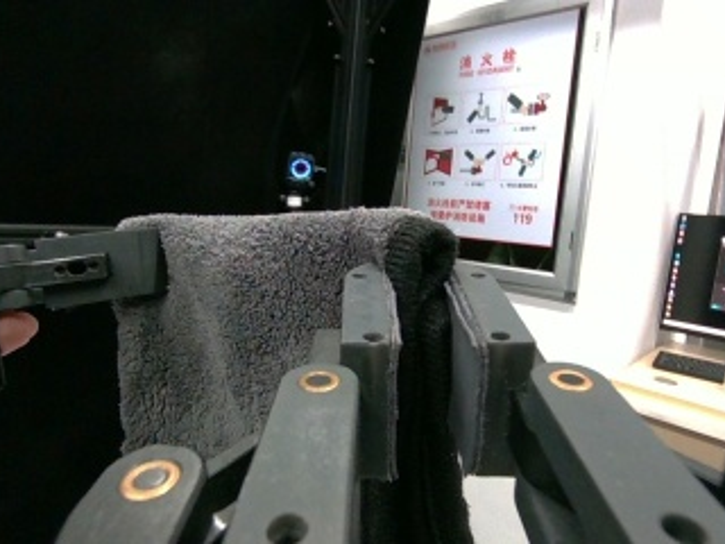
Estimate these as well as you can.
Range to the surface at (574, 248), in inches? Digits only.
48.1
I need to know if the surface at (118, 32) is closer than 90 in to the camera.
yes
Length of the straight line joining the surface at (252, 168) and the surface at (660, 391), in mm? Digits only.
1161
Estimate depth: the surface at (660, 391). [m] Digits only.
1.143
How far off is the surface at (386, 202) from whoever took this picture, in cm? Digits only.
137.4
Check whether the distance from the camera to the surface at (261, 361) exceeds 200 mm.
no
